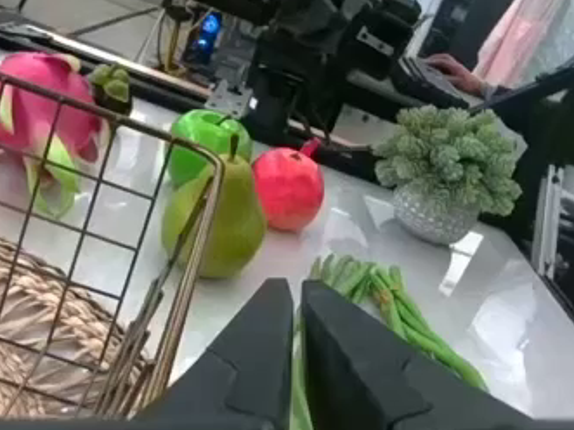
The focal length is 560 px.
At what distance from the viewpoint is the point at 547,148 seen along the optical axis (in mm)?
749

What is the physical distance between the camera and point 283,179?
1.601 feet

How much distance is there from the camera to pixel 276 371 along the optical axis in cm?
6.8

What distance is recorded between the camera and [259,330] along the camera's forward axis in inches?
3.19

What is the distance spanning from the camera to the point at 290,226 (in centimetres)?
50.1

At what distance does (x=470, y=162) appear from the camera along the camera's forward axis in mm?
607

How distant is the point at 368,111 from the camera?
71.1cm

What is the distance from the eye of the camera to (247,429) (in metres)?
0.035

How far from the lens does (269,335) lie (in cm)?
8.0
